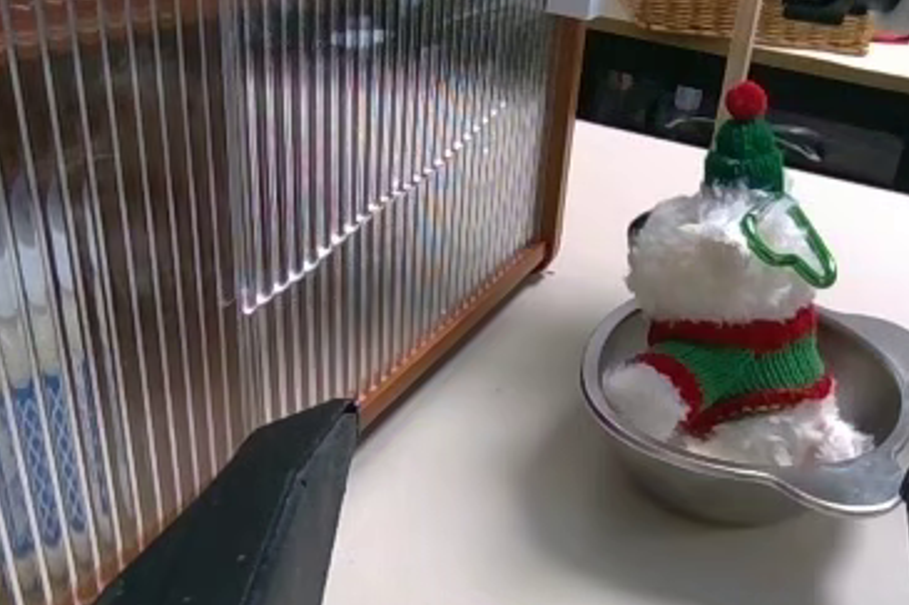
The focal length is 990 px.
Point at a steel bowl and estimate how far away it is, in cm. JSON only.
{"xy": [877, 357], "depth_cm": 36.0}
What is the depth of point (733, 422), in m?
0.34
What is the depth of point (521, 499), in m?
0.34
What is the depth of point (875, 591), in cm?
31.5
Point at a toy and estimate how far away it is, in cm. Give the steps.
Location: (733, 382)
Opposite edges: (639, 301), (832, 264)
Size in the image = sqrt((832 - 639)^2 + (301 - 264)^2) = 197 px
Actual size ≈ 6.6 cm
Distance from the camera = focal length * actual size / size in the image = 990 * 6.6 / 197 = 33.2 cm
